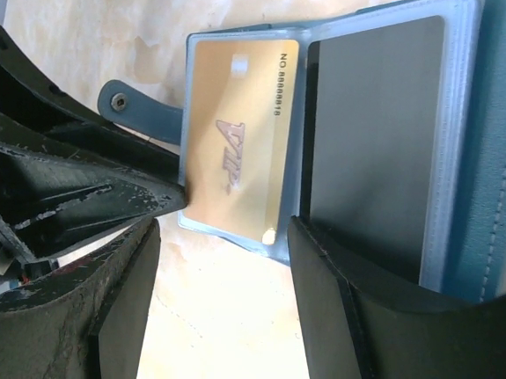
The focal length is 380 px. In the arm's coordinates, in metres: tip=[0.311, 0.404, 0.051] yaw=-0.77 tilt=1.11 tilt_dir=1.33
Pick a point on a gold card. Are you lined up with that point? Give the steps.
Gold card: pixel (244, 69)
Where the gripper would land if lowered vertically: (259, 218)
Error right in the picture ~ -0.005 m
Error up in the picture ~ 0.064 m
Picture right, in the arm's axes = (cos(yaw), sin(yaw)) = (cos(-0.77), sin(-0.77)) = (0.718, -0.696)
Picture up, in the arm's axes = (-sin(yaw), cos(yaw)) = (0.696, 0.718)
Move = error right * picture right + error up * picture up = -0.005 * (0.718, -0.696) + 0.064 * (0.696, 0.718) = (0.041, 0.049) m
New position = tip + move = (0.311, 0.404) + (0.041, 0.049) = (0.352, 0.453) m
Distance to move = sqrt(0.041**2 + 0.049**2) = 0.064 m
Lined up (within 0.02 m)? 0.064 >= 0.02, so no
